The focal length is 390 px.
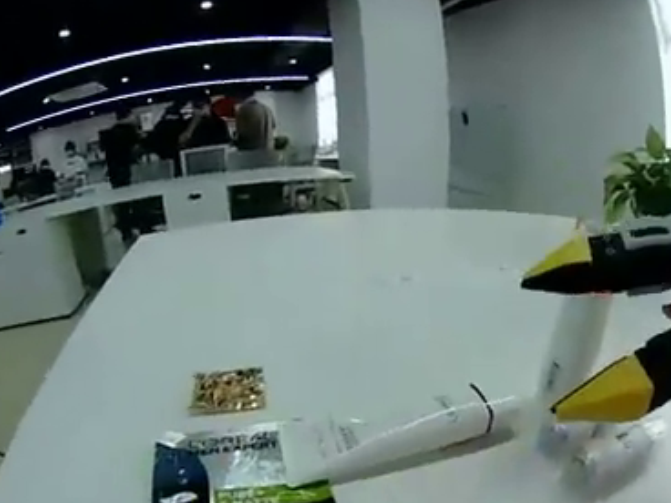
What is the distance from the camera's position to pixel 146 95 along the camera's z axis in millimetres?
4234

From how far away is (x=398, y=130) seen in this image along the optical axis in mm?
2534

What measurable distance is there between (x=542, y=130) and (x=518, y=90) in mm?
390

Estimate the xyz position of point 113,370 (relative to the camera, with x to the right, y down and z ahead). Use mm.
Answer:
(-225, 114, 330)

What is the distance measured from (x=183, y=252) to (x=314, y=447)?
59.8cm

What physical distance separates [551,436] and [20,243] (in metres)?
2.616

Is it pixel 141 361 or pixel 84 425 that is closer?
pixel 84 425

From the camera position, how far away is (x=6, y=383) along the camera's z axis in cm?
129.9

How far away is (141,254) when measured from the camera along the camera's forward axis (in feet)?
2.461

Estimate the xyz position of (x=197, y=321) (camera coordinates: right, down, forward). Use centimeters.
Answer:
(-16.6, 8.2, 43.7)

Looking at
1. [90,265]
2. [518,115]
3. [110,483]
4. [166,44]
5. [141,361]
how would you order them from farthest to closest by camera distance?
[166,44], [518,115], [90,265], [141,361], [110,483]

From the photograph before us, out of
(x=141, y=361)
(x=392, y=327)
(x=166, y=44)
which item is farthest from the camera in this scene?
(x=166, y=44)

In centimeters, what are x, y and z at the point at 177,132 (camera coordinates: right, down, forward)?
(-135.5, -114.5, 317.9)

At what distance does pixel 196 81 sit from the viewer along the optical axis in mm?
4401

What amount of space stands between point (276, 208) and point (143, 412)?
2.724 m

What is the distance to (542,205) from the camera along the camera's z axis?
101.92 inches

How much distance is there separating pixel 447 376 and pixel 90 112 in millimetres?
5219

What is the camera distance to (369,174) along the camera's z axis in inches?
100.62

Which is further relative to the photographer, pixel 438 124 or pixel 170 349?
pixel 438 124

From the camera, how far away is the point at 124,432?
24.6cm

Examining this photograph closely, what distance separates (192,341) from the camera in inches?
15.41

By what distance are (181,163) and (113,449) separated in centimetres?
305.3

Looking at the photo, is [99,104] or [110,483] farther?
[99,104]
